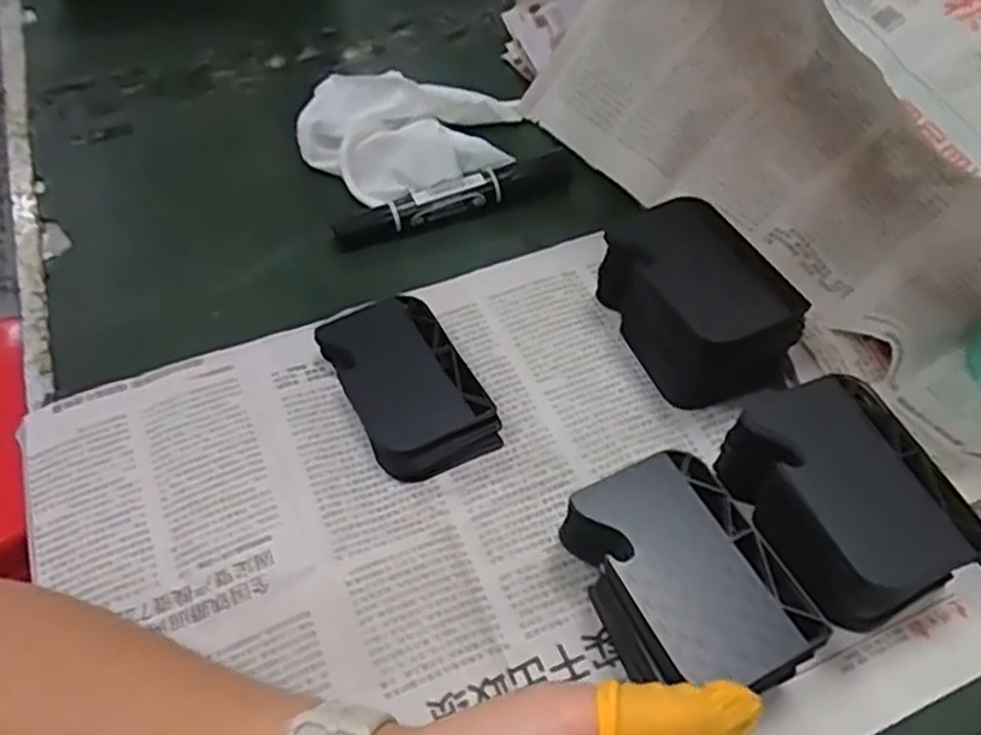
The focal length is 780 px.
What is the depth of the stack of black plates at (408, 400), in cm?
36.4
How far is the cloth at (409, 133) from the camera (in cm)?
47.6
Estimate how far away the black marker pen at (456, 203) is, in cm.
44.3
